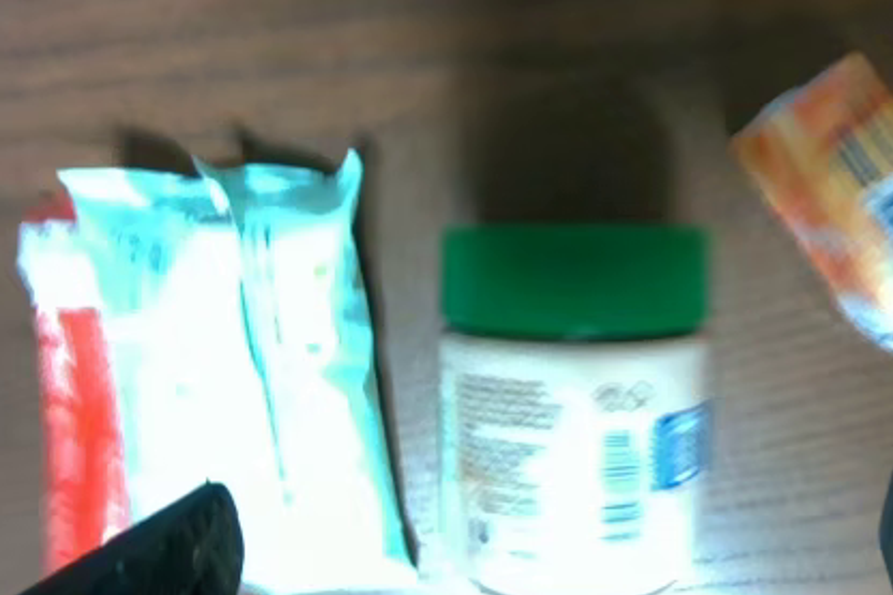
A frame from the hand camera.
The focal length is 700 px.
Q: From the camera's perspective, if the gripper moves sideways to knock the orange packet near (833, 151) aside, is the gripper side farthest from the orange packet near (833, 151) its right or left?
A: left
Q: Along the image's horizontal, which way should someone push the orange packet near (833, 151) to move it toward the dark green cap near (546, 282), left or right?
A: left
